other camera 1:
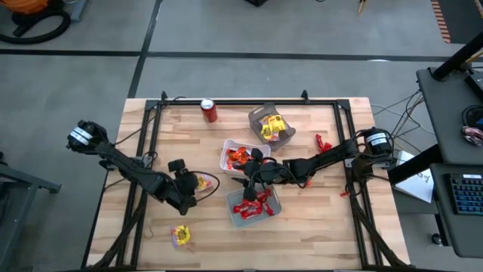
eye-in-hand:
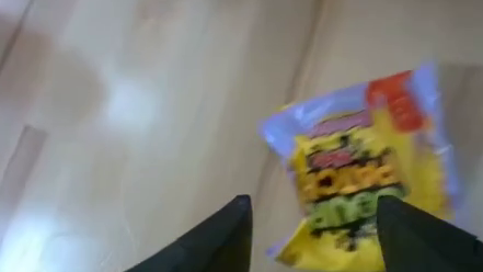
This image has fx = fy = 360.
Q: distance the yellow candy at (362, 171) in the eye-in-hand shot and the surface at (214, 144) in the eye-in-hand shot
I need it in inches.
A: It comes to 3.0 inches.
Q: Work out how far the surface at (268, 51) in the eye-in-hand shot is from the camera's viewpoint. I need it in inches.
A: It's 6.9 inches away.
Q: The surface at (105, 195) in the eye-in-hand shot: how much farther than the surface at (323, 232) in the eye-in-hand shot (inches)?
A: 2.7 inches, approximately.
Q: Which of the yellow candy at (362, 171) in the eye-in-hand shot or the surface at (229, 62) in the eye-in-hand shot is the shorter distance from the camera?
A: It looks like the yellow candy at (362, 171) in the eye-in-hand shot is nearer.
